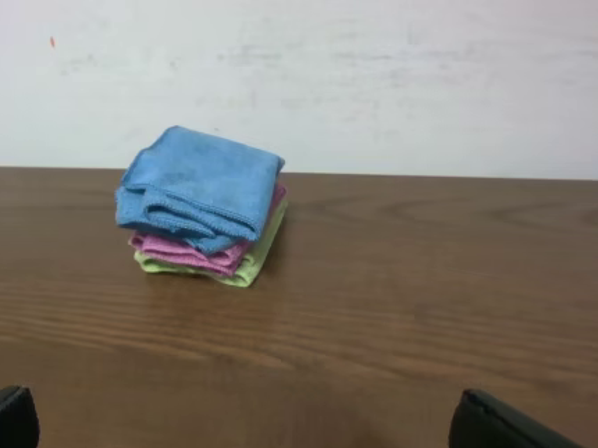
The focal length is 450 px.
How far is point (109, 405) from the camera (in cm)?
30.5
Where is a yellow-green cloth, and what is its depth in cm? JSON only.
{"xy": [253, 259], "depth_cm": 41.2}
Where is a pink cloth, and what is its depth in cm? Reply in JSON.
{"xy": [173, 251], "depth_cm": 39.6}
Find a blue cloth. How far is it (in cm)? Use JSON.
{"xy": [195, 192], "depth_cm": 37.8}
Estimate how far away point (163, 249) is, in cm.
39.8
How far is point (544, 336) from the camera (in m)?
0.34
